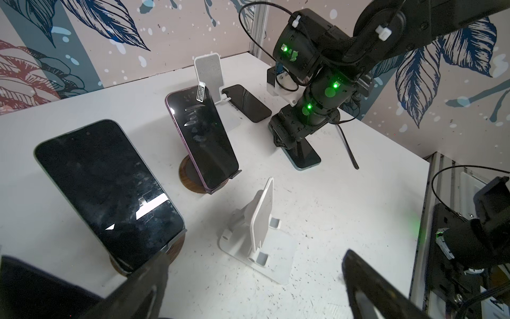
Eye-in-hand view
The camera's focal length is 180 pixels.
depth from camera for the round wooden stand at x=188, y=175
The round wooden stand at x=188, y=175 is at a depth of 12.6 in.

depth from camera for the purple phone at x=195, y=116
The purple phone at x=195, y=116 is at a depth of 10.6 in.

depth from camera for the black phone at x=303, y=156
The black phone at x=303, y=156 is at a depth of 16.0 in.

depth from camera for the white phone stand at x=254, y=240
The white phone stand at x=254, y=240 is at a depth of 7.8 in.

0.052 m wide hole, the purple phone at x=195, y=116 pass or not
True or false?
false

